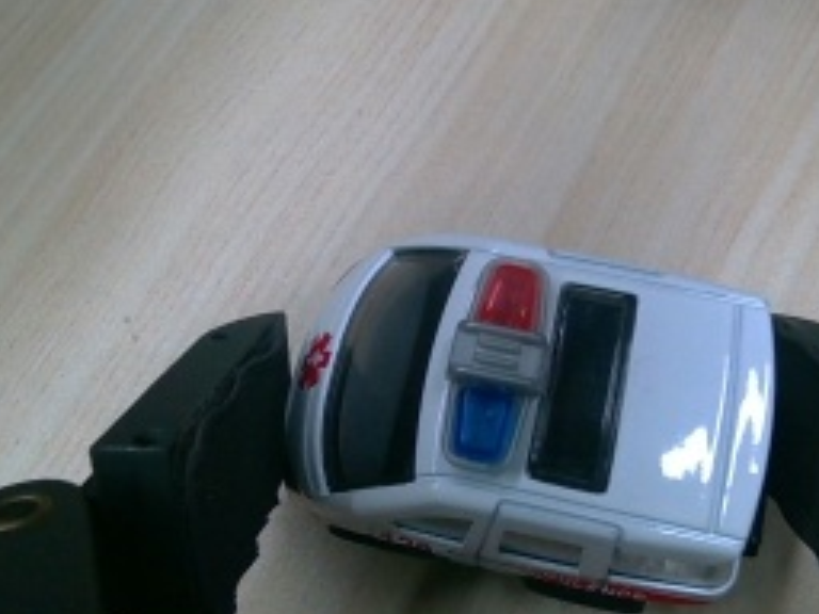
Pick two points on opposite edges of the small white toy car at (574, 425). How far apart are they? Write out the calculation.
Real size ≈ 5.3 cm
Endpoints: (297, 363), (765, 469)
Size in the image = √((765 - 297)² + (469 - 363)²) = 480 px
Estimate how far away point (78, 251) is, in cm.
12.3
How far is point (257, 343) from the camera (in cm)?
8.2
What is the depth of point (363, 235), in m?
0.12
